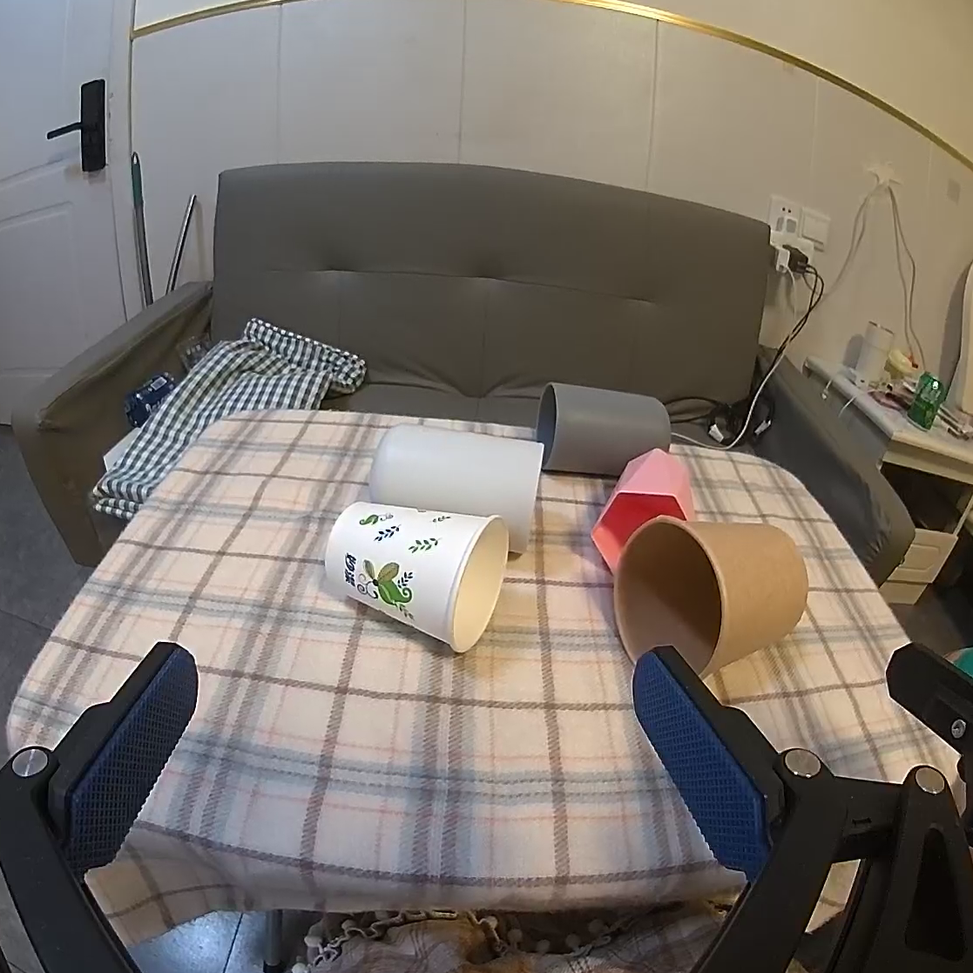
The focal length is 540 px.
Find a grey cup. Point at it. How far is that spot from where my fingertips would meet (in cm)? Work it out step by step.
Where the fingertips would meet: at (412, 635), depth ≈ 13.1 cm
Grey cup: at (602, 428), depth ≈ 38.9 cm
Ahead = object depth - fingertip depth = 38.9 - 13.1 = 25.8 cm
Right of the fingertips ≈ 14.4 cm
Down from the fingertips ≈ -8.7 cm
Straight-line distance = √(ahead² + right² + down²) = √(25.8² + 14.4² + (-8.7)²) = 30.8 cm
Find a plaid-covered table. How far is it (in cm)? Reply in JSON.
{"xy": [345, 737], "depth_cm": 22.7}
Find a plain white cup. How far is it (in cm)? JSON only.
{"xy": [458, 475], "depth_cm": 31.0}
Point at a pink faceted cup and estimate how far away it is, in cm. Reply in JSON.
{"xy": [647, 501], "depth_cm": 29.7}
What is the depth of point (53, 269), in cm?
115.9
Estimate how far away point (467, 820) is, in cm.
19.5
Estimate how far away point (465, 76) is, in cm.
81.6
